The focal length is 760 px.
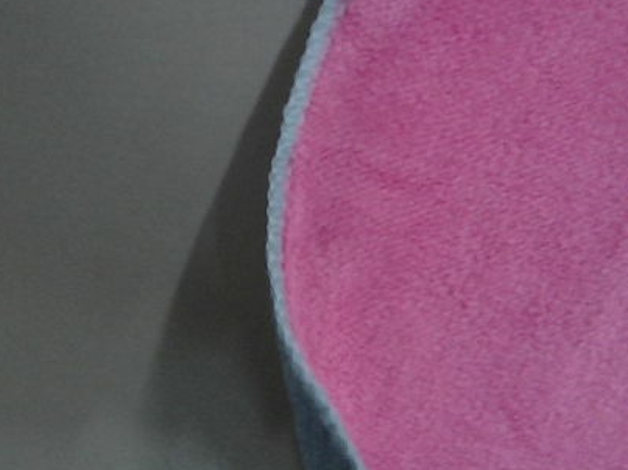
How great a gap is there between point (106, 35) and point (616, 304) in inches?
5.87

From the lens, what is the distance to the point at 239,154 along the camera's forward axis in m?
0.18

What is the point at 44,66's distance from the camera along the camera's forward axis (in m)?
0.17

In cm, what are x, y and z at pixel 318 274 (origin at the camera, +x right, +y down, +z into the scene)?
(0.1, 1.0, 19.1)

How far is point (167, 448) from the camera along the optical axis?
0.609ft

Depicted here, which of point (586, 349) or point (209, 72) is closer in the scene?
point (209, 72)

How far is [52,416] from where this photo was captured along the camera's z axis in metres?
0.18

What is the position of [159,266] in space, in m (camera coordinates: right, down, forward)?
(-0.035, 0.007, 0.181)

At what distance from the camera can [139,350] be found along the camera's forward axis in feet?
0.59

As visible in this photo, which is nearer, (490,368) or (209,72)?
(209,72)

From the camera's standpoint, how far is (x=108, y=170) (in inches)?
6.91

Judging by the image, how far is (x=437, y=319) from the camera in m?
0.20

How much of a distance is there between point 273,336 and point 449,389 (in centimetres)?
4.9

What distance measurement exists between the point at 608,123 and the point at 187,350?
0.13 m

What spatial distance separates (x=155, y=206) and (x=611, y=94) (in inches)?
4.93

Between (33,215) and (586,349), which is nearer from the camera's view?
(33,215)

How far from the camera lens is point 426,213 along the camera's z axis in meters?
0.19

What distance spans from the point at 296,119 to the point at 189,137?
2.6 centimetres

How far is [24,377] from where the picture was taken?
17.6cm

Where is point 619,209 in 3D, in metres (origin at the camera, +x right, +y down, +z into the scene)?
(0.085, -0.007, 0.206)

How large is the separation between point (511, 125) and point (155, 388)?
4.38 inches
